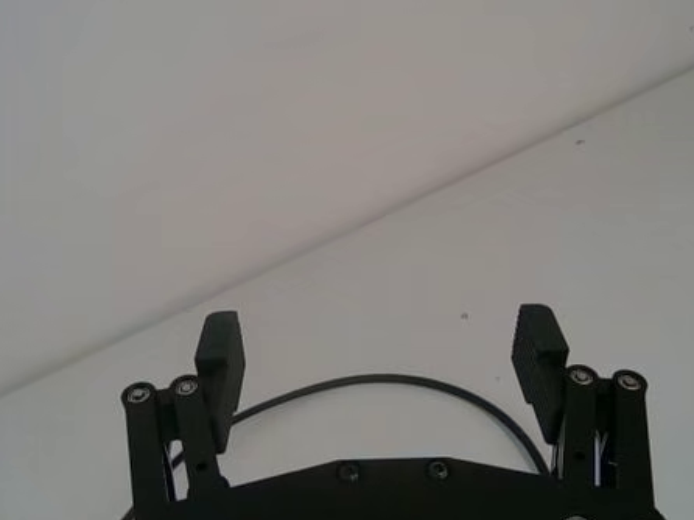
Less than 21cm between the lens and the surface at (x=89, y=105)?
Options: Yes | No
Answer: No
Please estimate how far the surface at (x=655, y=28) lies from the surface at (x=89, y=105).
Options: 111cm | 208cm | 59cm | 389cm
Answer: 59cm
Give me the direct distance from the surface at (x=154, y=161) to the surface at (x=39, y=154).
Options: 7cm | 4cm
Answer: 7cm
